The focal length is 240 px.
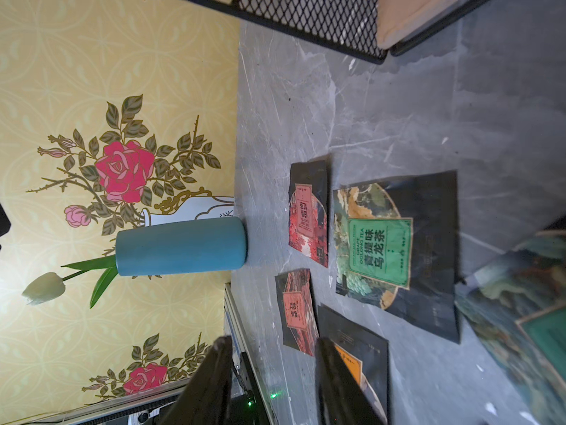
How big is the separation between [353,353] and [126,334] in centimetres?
64.2

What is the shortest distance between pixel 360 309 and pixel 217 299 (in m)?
0.579

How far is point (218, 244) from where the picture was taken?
1.390 feet

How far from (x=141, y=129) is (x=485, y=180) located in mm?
571

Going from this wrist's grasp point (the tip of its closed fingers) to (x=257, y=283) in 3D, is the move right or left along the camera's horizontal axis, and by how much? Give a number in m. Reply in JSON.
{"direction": "left", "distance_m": 0.037}

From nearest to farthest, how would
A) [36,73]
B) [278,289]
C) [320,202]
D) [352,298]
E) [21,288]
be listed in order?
[352,298] → [320,202] → [278,289] → [36,73] → [21,288]

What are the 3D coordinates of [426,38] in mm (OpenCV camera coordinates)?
(73, -83, 128)

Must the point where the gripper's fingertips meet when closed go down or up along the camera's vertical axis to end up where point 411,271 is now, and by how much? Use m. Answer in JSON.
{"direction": "up", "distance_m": 0.020}

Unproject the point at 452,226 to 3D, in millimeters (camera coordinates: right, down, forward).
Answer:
(80, 6, 120)

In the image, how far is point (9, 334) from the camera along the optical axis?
18.91 inches

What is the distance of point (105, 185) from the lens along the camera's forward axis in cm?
49.1

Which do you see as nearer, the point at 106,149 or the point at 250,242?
the point at 250,242

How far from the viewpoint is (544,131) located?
0.301 ft

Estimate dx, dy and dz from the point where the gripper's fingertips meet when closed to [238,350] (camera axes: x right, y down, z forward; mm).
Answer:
(-83, 203, 371)

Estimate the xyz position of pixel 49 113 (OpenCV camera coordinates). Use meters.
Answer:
(-0.444, -0.175, 0.423)

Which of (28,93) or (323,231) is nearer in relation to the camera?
(323,231)

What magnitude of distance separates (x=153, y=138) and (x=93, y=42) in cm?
18.3

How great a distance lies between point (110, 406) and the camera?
0.597 meters

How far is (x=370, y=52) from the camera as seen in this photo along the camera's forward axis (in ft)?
0.494

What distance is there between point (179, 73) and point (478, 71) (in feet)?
1.783

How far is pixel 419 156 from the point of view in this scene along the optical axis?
0.134 meters

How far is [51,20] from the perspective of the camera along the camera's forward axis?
39.6 cm

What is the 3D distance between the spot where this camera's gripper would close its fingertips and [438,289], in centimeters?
9.1

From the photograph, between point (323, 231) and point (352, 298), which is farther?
point (323, 231)

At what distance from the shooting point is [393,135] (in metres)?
0.148

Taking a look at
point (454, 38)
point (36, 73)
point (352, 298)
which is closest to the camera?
point (454, 38)

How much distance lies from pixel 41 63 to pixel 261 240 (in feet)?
1.638
